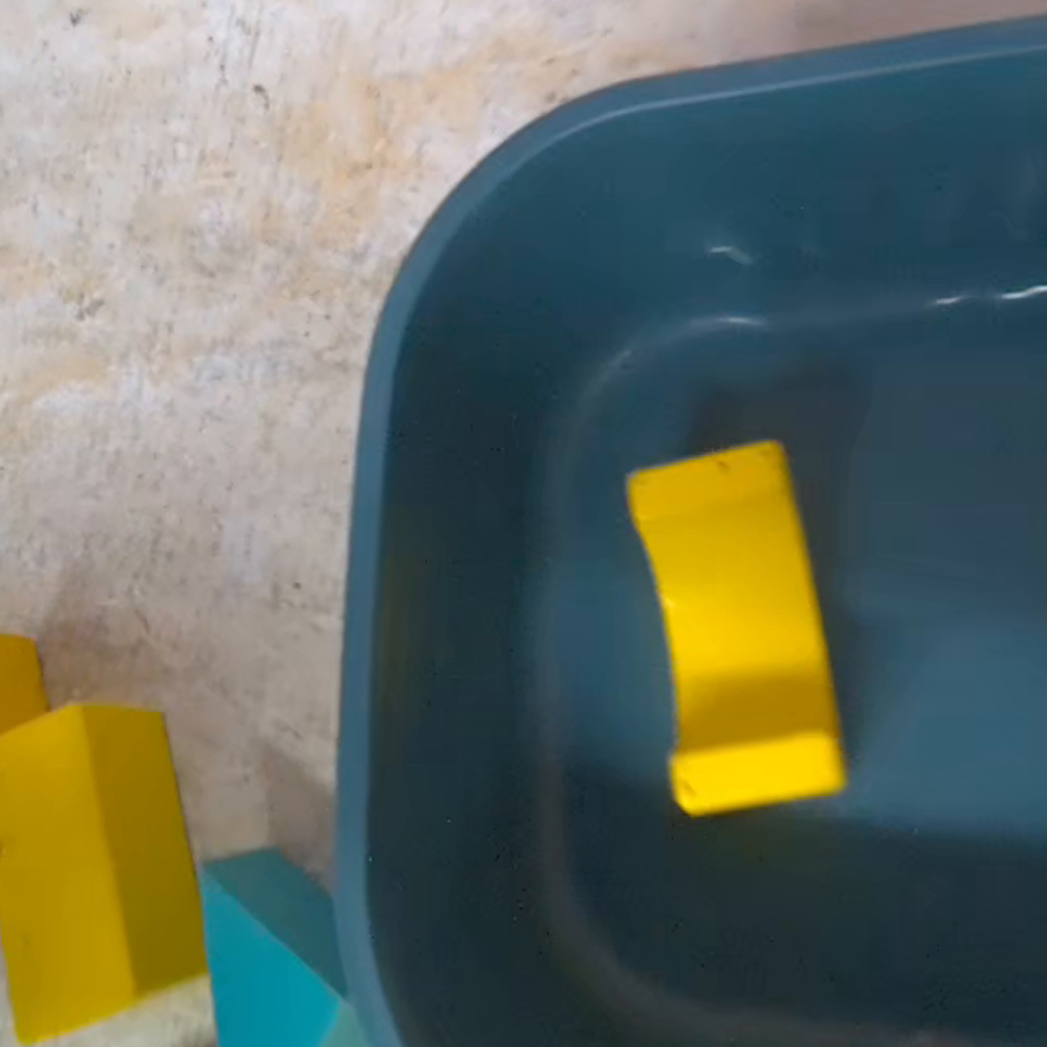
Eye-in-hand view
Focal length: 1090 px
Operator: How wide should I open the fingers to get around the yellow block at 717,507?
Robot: 2.6 cm
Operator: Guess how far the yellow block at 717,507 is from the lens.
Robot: 19.1 cm
